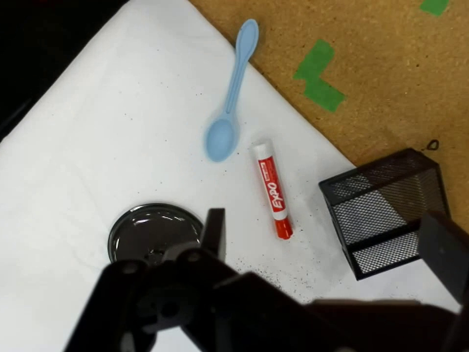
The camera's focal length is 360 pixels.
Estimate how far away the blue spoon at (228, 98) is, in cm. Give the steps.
True span ≈ 14.6 cm
Opposite edges: (216, 162), (244, 22)
Span in the image = √((244 - 216)² + (162 - 22)²) = 143 px
Distance = focal length × true span / span in the image = 360 × 14.6 / 143 = 36.8 cm
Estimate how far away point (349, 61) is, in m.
0.37
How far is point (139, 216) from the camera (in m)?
0.41
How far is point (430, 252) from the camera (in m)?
0.15
